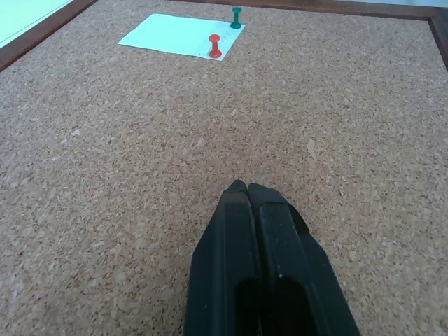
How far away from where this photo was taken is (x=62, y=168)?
0.119m

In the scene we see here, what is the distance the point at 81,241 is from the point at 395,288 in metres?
0.107

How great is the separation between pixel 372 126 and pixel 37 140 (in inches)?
6.29

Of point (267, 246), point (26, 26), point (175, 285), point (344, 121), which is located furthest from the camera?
point (26, 26)

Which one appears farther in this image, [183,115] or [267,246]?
[183,115]

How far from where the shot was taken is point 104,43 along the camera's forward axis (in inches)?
7.38

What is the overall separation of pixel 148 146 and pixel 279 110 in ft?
0.218

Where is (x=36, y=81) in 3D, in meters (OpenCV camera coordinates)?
(-0.112, -0.053, 0.162)

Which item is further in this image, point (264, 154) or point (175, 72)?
point (175, 72)

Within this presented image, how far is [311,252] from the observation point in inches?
2.67

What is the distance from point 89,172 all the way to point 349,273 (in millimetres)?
108

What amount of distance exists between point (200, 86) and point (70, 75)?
0.267 feet

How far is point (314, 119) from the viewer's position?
134 mm

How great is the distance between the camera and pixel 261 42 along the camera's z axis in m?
0.181

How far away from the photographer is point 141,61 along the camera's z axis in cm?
17.1

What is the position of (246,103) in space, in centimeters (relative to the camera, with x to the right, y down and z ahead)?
(1.2, -3.4, 14.3)

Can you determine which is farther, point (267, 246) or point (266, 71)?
point (266, 71)

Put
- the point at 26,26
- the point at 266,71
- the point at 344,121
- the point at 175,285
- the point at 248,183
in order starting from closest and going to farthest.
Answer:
the point at 175,285 < the point at 248,183 < the point at 344,121 < the point at 266,71 < the point at 26,26

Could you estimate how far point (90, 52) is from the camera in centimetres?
18.1

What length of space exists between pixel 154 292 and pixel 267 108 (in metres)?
0.098

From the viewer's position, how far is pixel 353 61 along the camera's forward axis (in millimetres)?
164

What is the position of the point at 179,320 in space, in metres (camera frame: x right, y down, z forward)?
(-0.013, 0.045, 0.082)

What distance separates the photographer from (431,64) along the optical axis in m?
0.161
